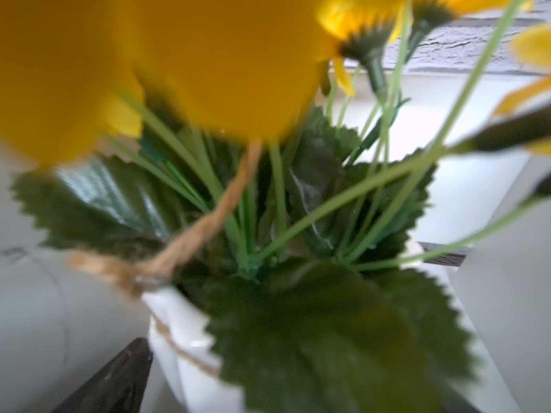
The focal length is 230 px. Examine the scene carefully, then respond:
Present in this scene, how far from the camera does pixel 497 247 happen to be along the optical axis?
0.124 metres

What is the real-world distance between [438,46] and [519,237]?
291 millimetres

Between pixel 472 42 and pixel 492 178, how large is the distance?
0.282 metres

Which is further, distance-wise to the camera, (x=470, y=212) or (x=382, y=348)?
(x=470, y=212)

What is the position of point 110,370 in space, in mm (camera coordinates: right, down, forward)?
(-49, 46, 65)

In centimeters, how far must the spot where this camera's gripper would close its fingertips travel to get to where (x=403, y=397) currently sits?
5.2

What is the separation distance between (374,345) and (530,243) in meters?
0.097

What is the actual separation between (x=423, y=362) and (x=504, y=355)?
0.091 m

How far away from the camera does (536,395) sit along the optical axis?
99 mm

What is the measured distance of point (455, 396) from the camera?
0.066 meters

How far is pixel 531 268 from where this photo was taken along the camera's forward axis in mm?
106

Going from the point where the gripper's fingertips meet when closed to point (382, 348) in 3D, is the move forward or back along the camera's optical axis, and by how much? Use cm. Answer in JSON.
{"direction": "back", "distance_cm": 3.0}

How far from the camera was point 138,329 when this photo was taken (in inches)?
12.62

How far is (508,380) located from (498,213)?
0.242 ft

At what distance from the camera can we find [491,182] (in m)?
0.120

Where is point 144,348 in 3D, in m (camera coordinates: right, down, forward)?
(-0.048, 0.048, 0.081)

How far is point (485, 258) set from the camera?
0.429 ft

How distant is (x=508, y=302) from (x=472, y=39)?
319 millimetres

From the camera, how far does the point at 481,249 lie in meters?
0.133

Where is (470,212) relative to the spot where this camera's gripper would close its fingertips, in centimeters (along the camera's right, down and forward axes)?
(10.9, -5.0, 3.5)

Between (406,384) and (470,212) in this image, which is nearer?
(406,384)

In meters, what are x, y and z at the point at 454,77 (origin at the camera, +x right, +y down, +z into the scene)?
(0.233, -0.157, 0.319)

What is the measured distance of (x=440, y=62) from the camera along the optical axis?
312 mm
